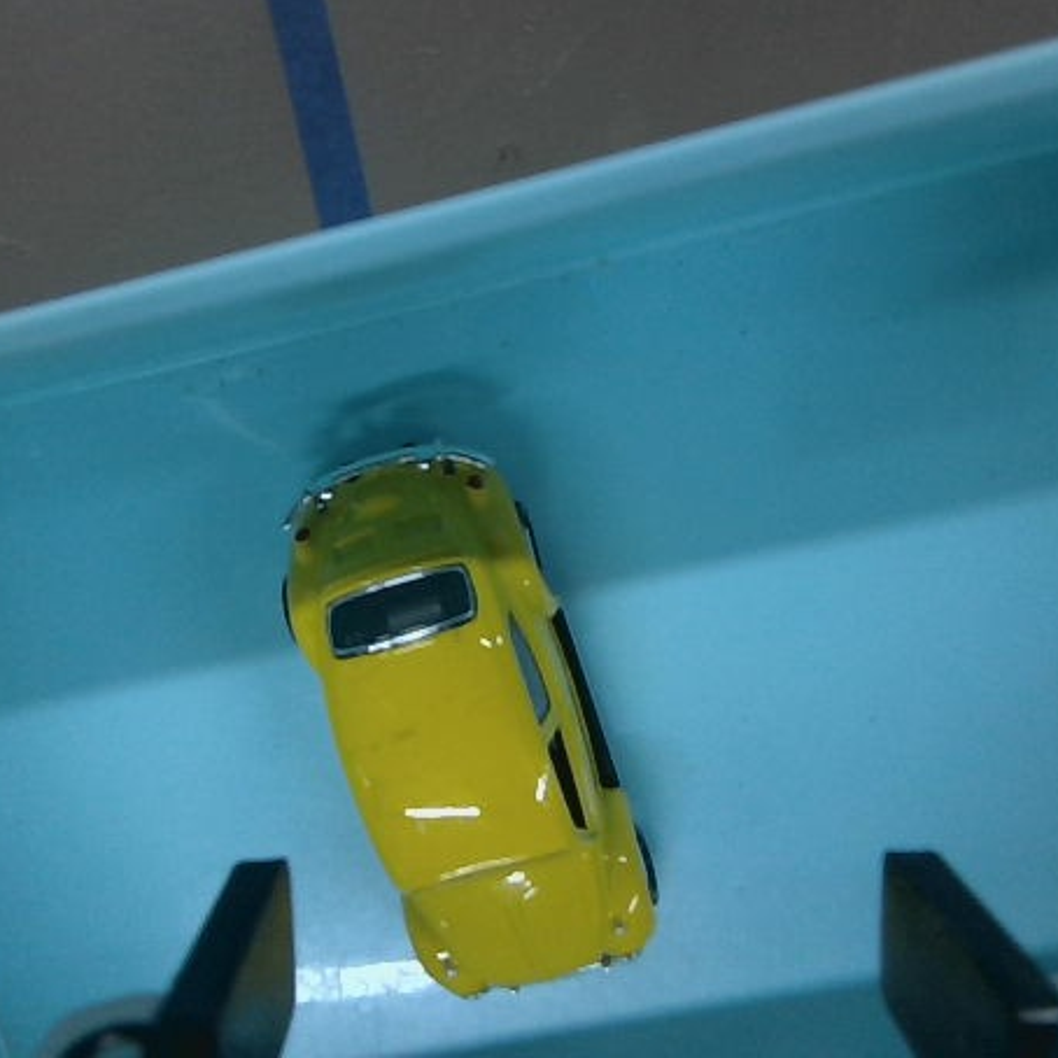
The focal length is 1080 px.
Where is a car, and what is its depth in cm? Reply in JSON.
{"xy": [420, 604], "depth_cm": 17.9}
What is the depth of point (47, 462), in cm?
21.1
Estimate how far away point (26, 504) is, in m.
0.213
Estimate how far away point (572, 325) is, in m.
0.198
